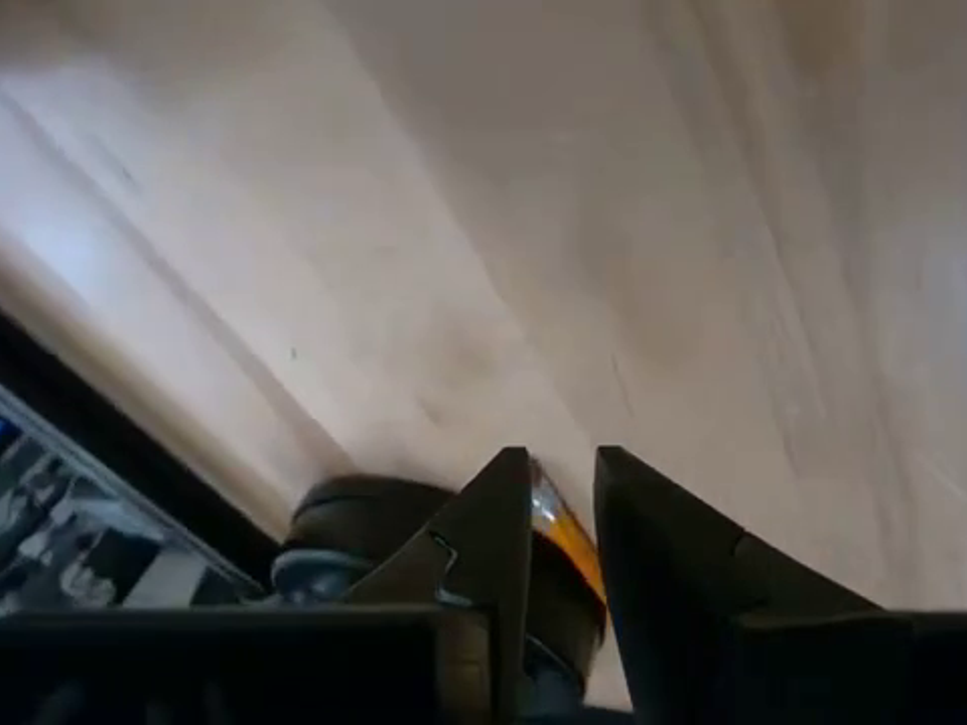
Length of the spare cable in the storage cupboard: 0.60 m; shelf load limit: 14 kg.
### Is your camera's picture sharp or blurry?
Rather blurry

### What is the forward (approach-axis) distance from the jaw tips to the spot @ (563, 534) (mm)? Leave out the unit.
71

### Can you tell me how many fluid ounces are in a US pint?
16 fluid ounces

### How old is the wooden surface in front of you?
I can't tell its age from a photo.

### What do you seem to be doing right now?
I seem to be gripping or reaching for a thin orange object near a dark, rounded item.

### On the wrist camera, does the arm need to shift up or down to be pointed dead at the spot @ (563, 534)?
down

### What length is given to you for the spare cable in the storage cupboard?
0.60 m

